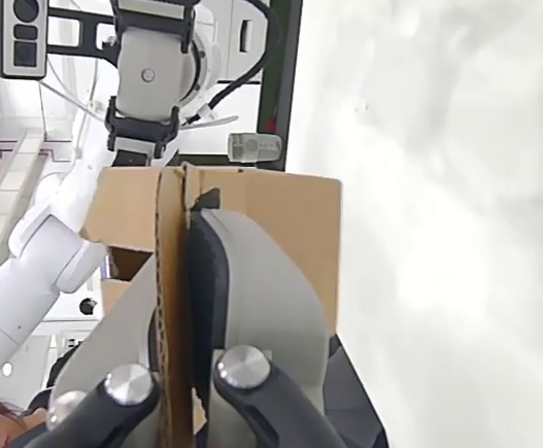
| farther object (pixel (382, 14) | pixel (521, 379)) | pixel (382, 14) |
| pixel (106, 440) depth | 0.07 meters |
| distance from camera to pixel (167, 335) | 0.10 meters |
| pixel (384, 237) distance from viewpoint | 0.47 meters |
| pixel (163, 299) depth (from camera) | 0.10 meters |
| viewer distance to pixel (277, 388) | 0.08 meters |
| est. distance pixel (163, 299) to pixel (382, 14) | 0.42 meters |
